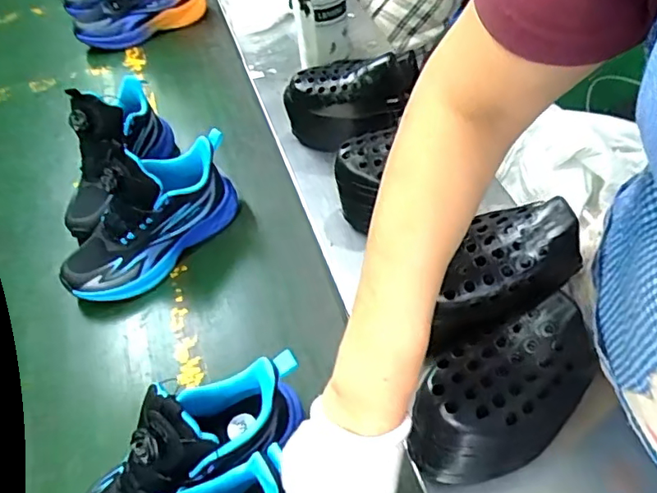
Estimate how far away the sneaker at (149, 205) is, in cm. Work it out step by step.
Edge pixels: (218, 130), (71, 293)
Actual size across the line of sight ≈ 26.3 cm
Size in the image = √((218 − 71)² + (293 − 130)²) = 219 px
Focal length ≈ 550 px
Distance = focal length × actual size / size in the image = 550 × 26.3 / 219 = 66.1 cm
